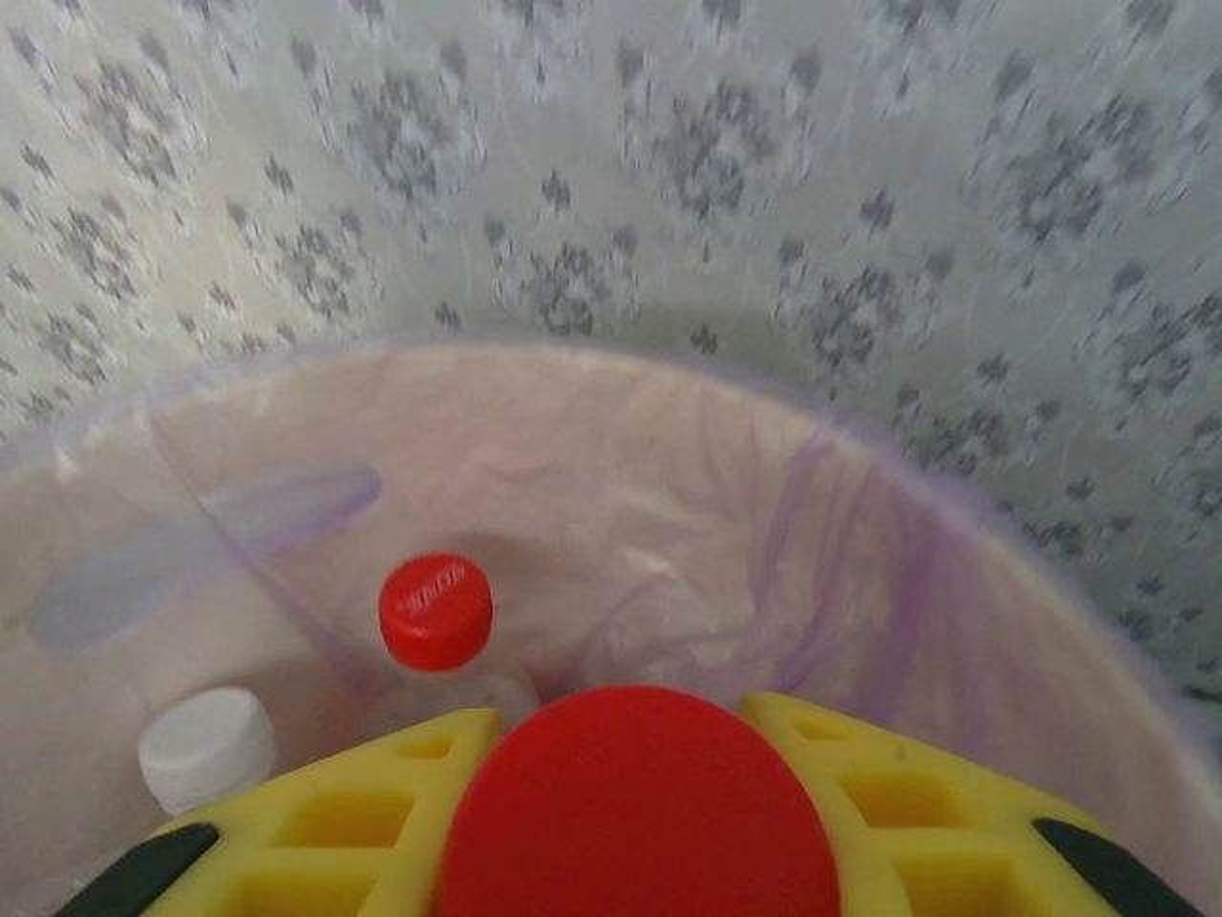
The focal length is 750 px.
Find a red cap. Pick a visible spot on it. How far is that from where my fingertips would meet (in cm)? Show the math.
Where the fingertips would meet: pixel (622, 741), depth ≈ 9.3 cm
Red cap: pixel (436, 614), depth ≈ 19.4 cm
Forward = object depth - fingertip depth = 19.4 - 9.3 = 10.1 cm
Right of the fingertips ≈ -4.7 cm
Down from the fingertips ≈ 0.5 cm
Straight-line distance = √(forward² + right² + down²) = √(10.1² + (-4.7)² + 0.5²) = 11.2 cm
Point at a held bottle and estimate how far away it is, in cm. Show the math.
Location: (640, 841)
Edge pixels: (463, 801), (810, 801)
Size in pixels = 810 - 463 = 347 px
True size ≈ 2.9 cm
Depth = focal length × true size / size in pixels = 750 × 2.9 / 347 = 6.3 cm
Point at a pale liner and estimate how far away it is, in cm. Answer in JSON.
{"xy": [919, 574], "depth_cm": 15.1}
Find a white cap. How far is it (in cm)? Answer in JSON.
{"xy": [207, 746], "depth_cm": 20.6}
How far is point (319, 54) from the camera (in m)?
0.258
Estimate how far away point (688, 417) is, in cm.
17.7
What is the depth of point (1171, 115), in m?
0.219
